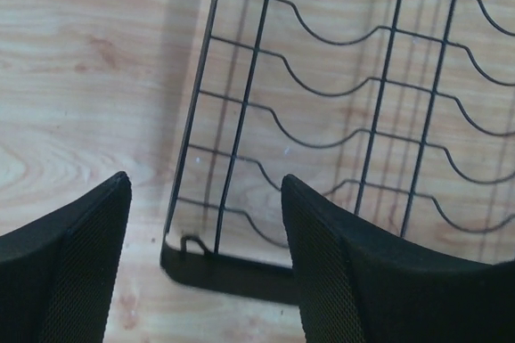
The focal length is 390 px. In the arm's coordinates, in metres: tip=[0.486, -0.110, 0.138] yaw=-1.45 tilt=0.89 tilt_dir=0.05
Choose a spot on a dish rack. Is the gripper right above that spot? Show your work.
Dish rack: at (376, 111)
Spot straight below the gripper: (191, 161)
Error right in the image: about 0.134 m
Error up in the image: about 0.039 m
Image right, in the arm's axes = (cos(yaw), sin(yaw)) = (cos(-1.45), sin(-1.45)) = (0.121, -0.993)
Image up, in the arm's axes = (-sin(yaw), cos(yaw)) = (0.993, 0.121)
Move = error right * image right + error up * image up = 0.134 * (0.121, -0.993) + 0.039 * (0.993, 0.121) = (0.055, -0.128) m
Target = tip + move = (0.486, -0.110) + (0.055, -0.128) = (0.541, -0.238) m
Length of the move = sqrt(0.055^2 + (-0.128)^2) = 0.139 m
Lined up (within 0.02 m)? 0.139 >= 0.02, so no
